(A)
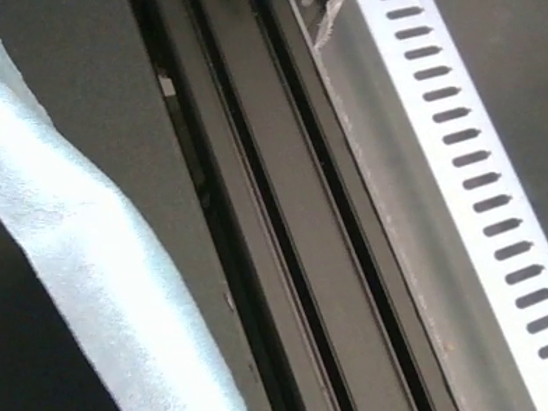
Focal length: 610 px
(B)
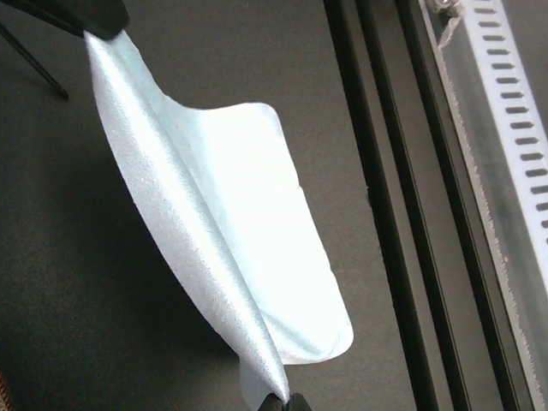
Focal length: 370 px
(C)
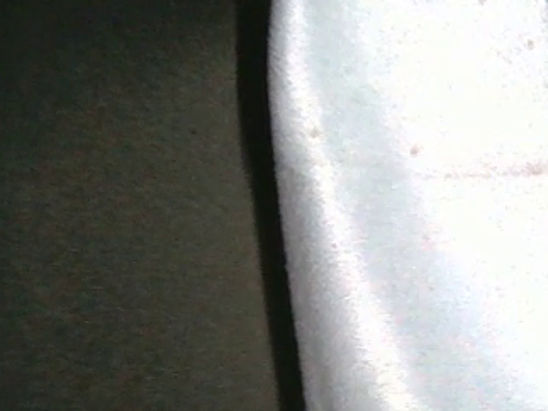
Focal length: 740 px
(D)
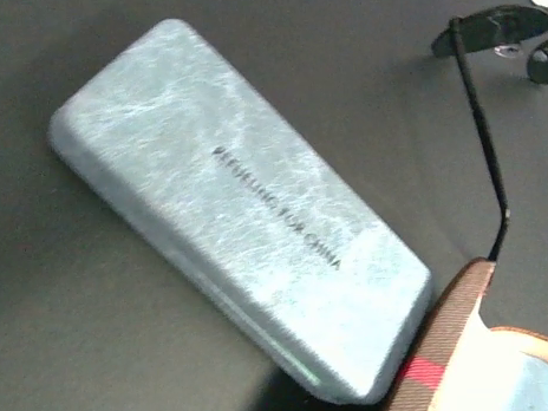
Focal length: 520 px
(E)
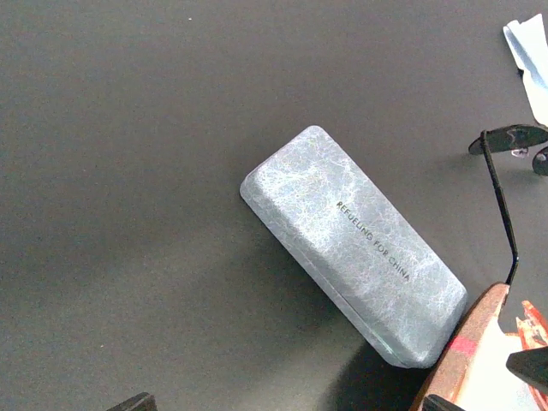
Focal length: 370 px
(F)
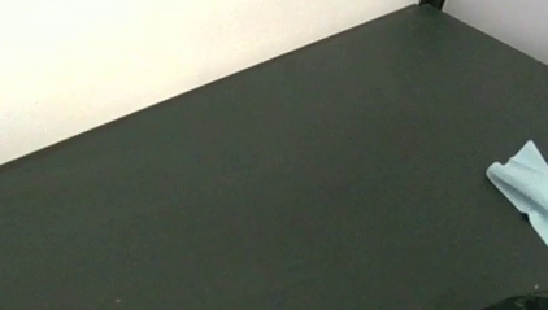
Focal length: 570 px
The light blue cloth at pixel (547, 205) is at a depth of 21 inches.
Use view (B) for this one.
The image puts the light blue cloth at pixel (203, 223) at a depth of 4 inches.
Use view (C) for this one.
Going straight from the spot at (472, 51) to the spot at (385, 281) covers 2 inches.
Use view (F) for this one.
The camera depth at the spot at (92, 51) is 20 inches.
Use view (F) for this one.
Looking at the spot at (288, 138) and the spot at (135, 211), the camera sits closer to the spot at (135, 211).
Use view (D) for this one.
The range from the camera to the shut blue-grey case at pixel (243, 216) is 7 inches.
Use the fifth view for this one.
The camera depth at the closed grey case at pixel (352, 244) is 9 inches.
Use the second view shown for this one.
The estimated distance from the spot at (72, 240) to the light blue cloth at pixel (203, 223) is 4 inches.
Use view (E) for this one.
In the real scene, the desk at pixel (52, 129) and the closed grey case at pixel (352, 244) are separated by 7 inches, point to point.
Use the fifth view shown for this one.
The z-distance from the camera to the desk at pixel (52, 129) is 8 inches.
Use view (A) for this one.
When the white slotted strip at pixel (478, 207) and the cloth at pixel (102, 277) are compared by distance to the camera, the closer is the cloth.
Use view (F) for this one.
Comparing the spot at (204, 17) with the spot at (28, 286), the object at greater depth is the spot at (204, 17).
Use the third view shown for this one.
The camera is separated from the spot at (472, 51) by 6 inches.
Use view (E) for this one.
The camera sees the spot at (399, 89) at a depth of 13 inches.
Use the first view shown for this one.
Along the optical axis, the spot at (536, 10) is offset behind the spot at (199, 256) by 3 inches.
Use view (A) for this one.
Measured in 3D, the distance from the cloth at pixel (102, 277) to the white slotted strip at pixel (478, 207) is 8 inches.
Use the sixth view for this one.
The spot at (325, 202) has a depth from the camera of 20 inches.
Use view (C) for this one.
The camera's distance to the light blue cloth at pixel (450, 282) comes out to 5 inches.
